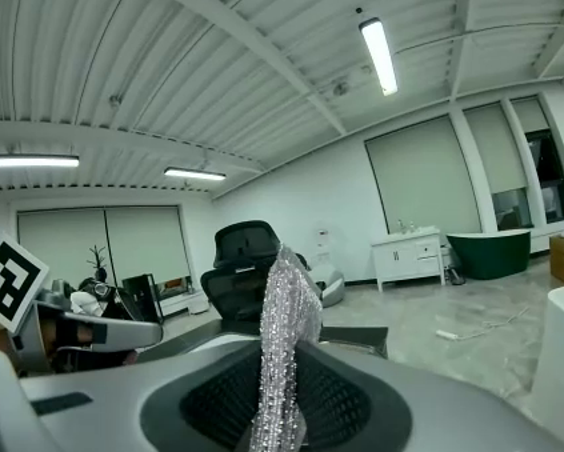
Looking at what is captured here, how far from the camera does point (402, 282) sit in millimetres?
2857

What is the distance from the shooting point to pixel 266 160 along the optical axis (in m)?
4.197

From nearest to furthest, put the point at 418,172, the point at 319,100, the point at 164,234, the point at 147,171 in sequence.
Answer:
the point at 319,100 < the point at 418,172 < the point at 147,171 < the point at 164,234

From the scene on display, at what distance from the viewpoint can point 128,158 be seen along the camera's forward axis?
269.5 centimetres

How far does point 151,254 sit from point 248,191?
2.590 m

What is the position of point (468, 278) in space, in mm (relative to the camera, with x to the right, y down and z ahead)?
(2607, 673, 2139)

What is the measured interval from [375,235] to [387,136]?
1.726m

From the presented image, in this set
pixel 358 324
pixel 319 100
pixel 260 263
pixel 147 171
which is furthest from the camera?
pixel 147 171

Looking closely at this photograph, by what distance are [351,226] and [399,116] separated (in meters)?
2.091

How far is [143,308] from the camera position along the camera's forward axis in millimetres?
3114

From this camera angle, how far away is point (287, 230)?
13.462 feet

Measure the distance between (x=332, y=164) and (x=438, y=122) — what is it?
1.979m

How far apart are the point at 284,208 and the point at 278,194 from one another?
0.356 meters

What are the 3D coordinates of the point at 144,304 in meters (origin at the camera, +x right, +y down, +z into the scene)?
(-2.552, 1.411, 3.138)

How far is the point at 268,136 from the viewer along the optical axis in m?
3.274

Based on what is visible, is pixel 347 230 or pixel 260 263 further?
pixel 347 230

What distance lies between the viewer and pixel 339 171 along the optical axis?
11.568 feet

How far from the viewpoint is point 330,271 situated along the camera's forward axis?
3.070 meters

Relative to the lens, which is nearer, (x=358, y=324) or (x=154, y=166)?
(x=358, y=324)

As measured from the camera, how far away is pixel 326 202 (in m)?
3.659

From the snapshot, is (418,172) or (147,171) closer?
(418,172)

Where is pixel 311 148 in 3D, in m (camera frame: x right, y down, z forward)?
(0.540, -1.445, 3.638)

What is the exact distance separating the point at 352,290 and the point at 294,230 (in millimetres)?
1618
